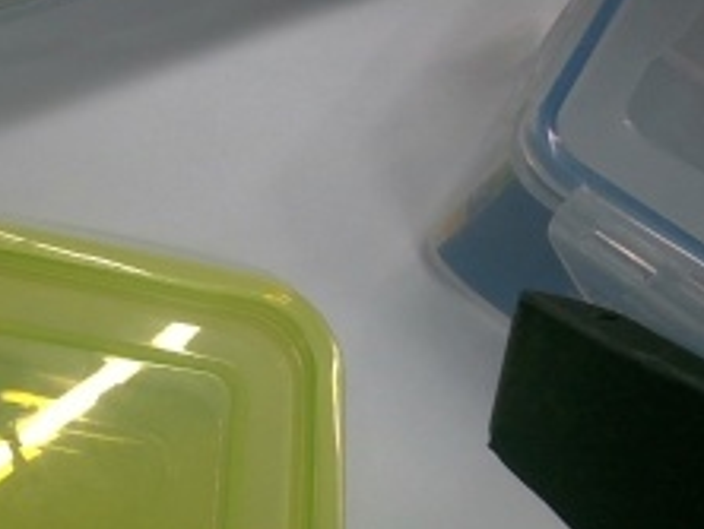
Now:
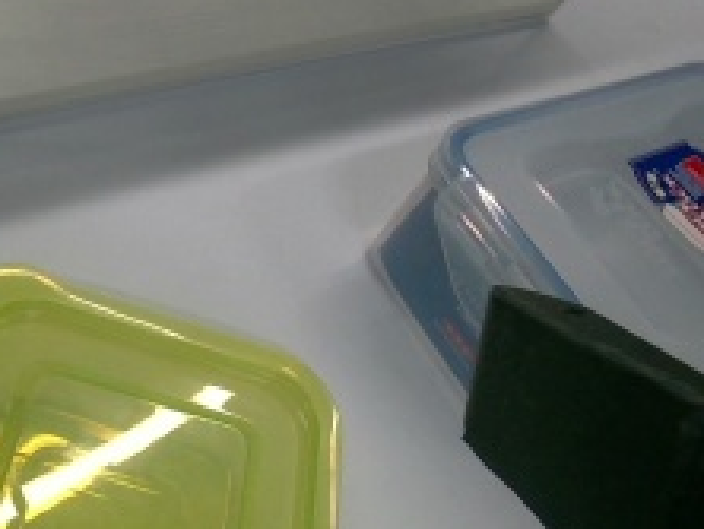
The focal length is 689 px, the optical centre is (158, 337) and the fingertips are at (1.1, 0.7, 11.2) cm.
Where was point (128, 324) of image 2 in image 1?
[77, 263]
